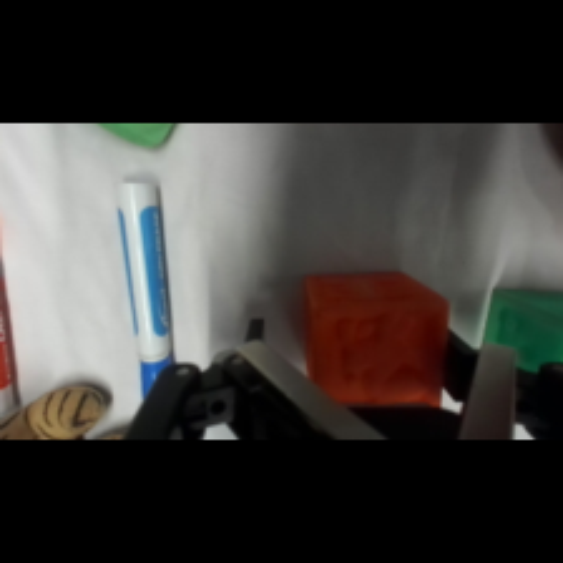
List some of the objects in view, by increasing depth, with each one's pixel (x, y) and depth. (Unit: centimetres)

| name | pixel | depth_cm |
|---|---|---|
| blue and white marker | [139, 217] | 14.8 |
| green object | [529, 322] | 15.3 |
| tiger striped toy | [61, 413] | 16.8 |
| red and white marker | [6, 350] | 17.8 |

